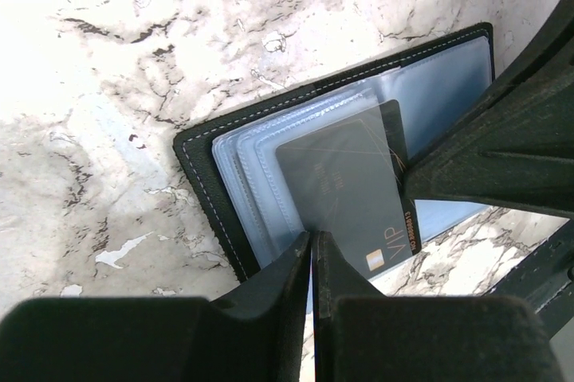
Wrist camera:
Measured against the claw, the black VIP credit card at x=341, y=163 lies right.
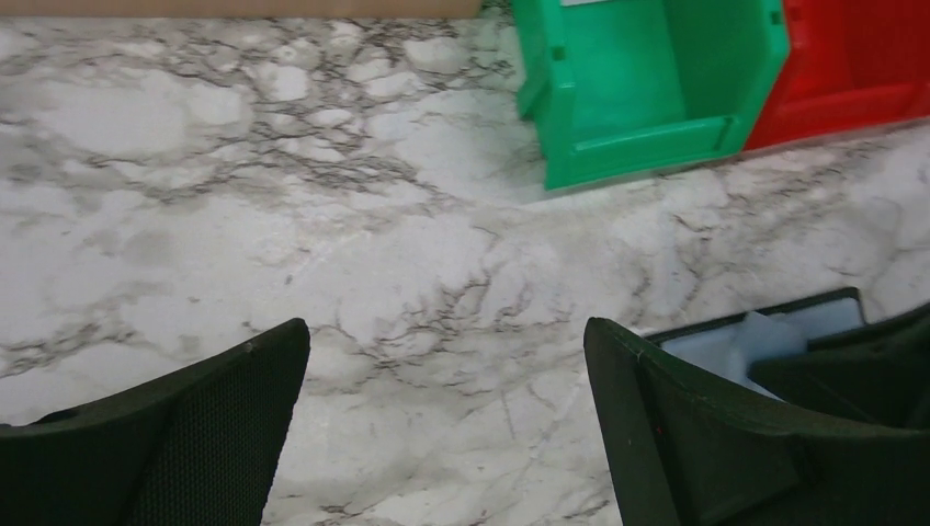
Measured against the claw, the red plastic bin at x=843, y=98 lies right.
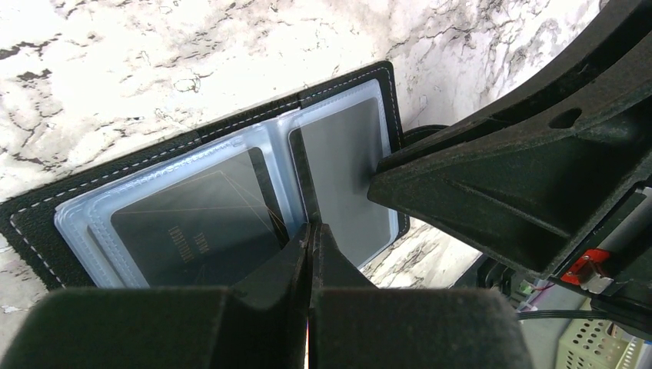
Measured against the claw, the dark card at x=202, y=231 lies left.
